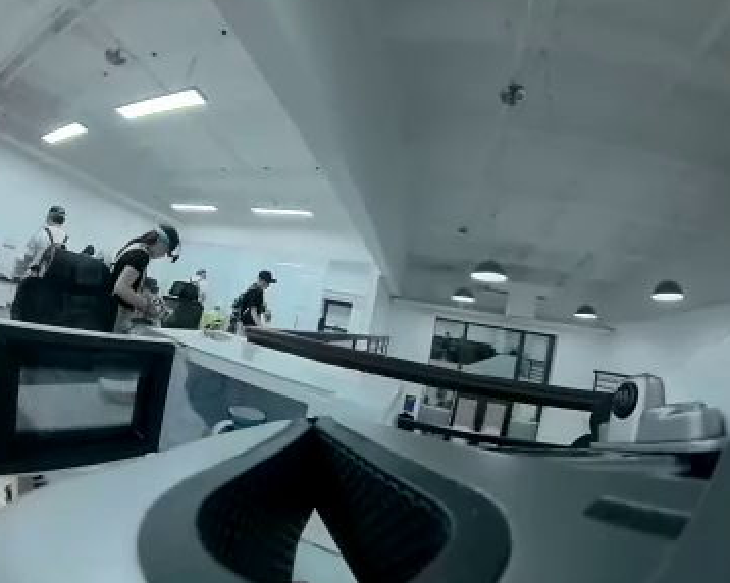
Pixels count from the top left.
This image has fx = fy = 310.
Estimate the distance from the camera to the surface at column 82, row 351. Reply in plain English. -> It's 0.35 m away.
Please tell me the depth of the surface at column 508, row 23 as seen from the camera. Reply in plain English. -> That's 1.84 m.
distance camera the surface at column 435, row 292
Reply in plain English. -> Maybe 6.26 m.
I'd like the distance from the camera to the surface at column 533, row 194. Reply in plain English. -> Depth: 4.06 m.
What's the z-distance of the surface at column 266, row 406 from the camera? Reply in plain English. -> About 0.76 m.
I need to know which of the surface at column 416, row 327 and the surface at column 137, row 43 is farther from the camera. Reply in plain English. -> The surface at column 416, row 327, I'd say.
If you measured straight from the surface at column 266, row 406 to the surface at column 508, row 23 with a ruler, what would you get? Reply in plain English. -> About 2.94 m.
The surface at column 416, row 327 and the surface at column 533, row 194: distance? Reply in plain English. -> That's roughly 3.42 m.
